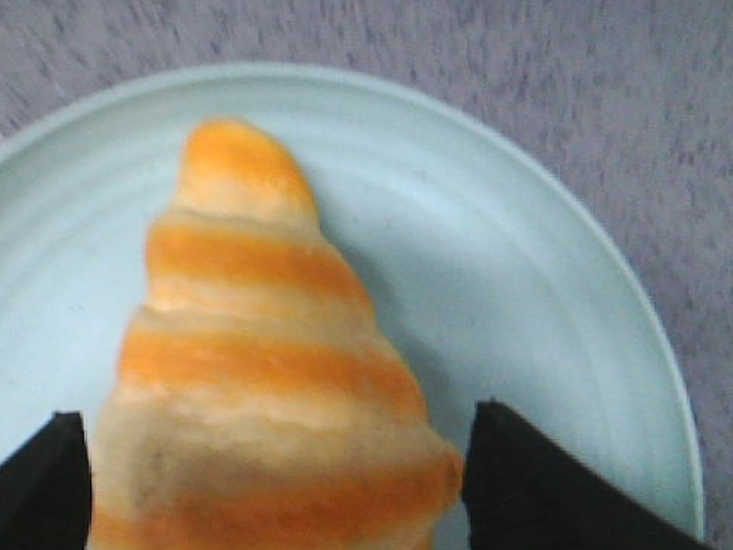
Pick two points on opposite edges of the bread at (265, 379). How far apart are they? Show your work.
True span ≈ 6.4 cm
Endpoints: (116, 379), (415, 379)
Span in the image = 415 - 116 = 299 px
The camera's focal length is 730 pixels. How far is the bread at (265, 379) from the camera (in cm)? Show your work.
Distance from the camera = focal length × true span / span in the image = 730 × 6.4 / 299 = 15.6 cm
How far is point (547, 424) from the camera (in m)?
0.19
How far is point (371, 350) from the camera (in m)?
0.16
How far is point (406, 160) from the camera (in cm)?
19.7
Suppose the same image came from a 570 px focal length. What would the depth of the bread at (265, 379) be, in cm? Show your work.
Distance from the camera = focal length × true span / span in the image = 570 × 6.4 / 299 = 12.2 cm
